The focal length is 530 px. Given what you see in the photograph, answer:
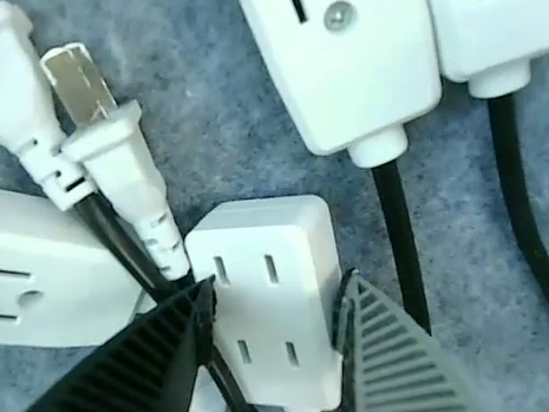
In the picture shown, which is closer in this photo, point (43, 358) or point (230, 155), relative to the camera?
point (230, 155)

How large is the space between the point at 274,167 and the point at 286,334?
37mm

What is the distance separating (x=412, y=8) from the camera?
0.091 metres

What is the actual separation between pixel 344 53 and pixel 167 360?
0.065 m

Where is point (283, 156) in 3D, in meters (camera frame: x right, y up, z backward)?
(0.002, 0.011, -0.117)

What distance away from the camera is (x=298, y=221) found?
0.354ft

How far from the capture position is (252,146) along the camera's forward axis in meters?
0.116

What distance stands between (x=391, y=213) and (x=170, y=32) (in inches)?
2.30

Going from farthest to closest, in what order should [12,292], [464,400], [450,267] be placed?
[450,267] → [12,292] → [464,400]

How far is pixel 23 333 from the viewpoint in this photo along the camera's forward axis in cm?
12.0

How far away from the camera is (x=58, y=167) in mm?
102

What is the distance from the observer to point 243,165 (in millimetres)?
118

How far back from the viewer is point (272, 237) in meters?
0.108

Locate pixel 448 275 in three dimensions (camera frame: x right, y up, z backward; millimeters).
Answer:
(43, -17, -135)

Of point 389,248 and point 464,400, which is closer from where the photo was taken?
point 464,400

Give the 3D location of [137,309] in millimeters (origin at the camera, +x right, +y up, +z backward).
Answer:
(-31, -24, -120)

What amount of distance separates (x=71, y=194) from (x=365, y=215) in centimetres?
6.5

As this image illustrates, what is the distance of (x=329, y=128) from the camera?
0.100 metres

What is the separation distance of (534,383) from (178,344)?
4.24 inches

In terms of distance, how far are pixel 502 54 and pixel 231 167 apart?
2.20 inches

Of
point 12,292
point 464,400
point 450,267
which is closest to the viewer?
point 464,400

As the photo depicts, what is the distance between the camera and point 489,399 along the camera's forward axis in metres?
0.158

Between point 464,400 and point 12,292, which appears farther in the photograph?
point 12,292
